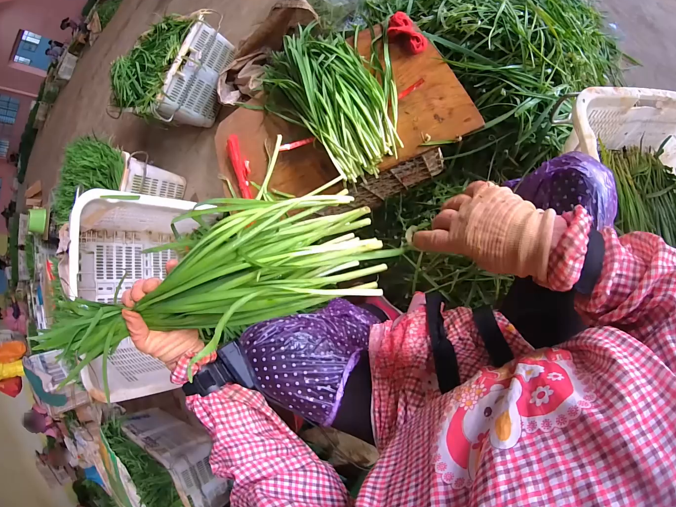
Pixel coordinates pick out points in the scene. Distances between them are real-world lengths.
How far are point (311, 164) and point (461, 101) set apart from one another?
34.1 cm

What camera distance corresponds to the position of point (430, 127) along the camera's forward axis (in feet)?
1.73

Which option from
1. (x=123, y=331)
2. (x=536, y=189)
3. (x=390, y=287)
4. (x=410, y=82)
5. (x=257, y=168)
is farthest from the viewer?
(x=390, y=287)

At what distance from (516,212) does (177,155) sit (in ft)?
4.76

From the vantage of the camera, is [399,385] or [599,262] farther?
[399,385]

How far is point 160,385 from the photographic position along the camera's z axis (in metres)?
0.59

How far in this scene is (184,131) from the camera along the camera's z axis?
1237mm

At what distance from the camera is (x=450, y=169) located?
2.408 feet

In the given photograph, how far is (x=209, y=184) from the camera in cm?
117.6

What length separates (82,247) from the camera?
0.66 metres

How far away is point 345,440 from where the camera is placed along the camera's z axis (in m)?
0.74

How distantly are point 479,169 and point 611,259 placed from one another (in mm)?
563

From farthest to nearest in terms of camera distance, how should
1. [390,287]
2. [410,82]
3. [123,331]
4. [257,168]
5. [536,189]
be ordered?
1. [390,287]
2. [257,168]
3. [410,82]
4. [536,189]
5. [123,331]

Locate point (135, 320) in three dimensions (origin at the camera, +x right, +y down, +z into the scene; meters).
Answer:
(-0.238, 0.079, 0.293)

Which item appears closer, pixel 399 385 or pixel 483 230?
pixel 483 230

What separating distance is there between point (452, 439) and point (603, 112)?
0.65 m

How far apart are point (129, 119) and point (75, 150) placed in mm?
894

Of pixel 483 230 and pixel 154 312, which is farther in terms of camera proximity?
pixel 154 312

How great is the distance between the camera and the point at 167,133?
51.79 inches

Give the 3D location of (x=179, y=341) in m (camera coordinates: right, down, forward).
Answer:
(-0.201, 0.112, 0.335)

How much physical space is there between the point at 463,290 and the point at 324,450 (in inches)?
24.41

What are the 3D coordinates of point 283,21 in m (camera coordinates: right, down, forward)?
(-0.202, -0.839, 0.849)

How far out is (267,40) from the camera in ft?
3.15
